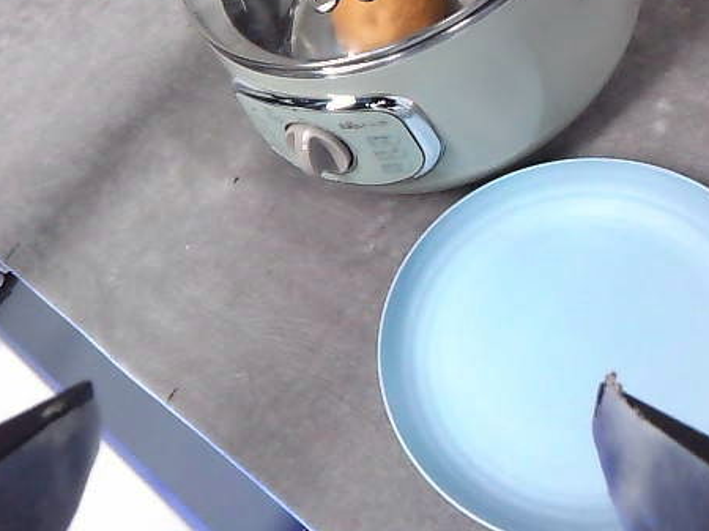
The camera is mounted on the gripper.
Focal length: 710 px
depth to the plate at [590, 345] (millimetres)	367
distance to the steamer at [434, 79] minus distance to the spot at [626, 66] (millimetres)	-93
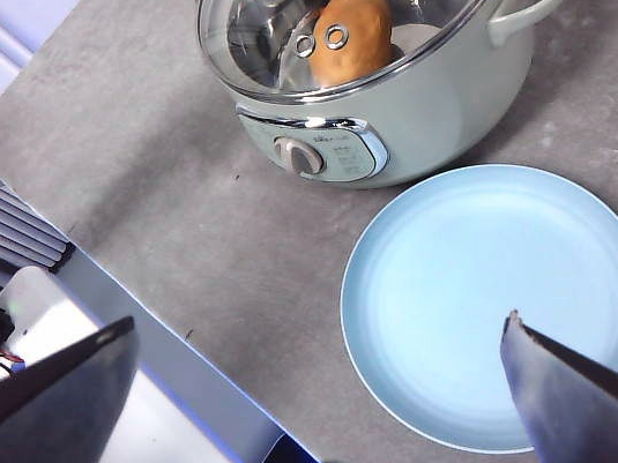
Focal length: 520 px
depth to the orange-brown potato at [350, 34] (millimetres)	388
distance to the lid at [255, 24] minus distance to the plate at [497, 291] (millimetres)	89
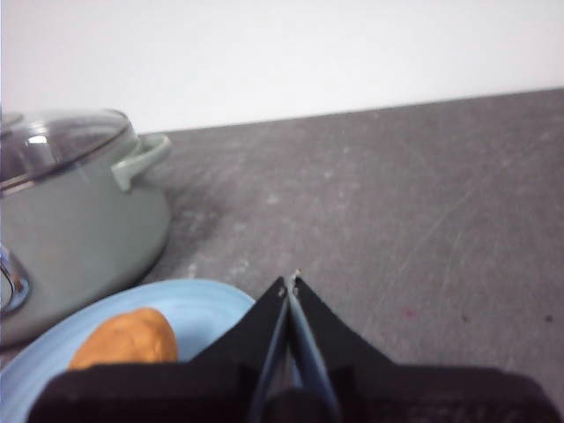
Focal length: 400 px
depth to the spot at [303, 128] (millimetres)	715
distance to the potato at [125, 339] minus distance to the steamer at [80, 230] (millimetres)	-74
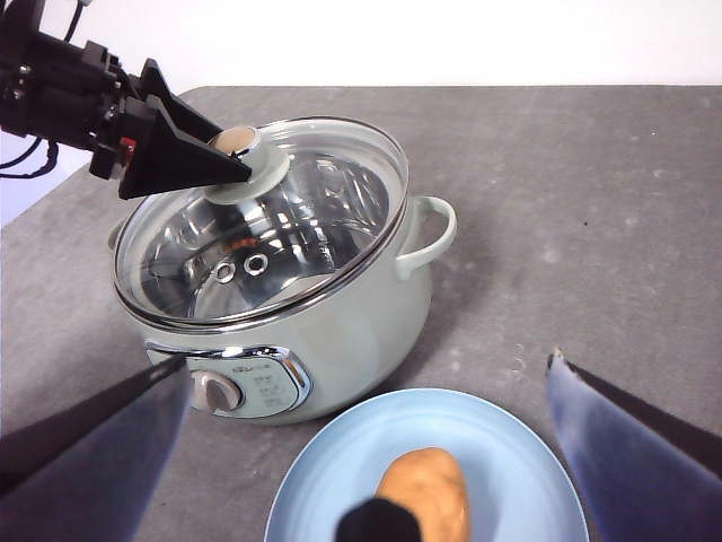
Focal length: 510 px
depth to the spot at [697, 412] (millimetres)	355
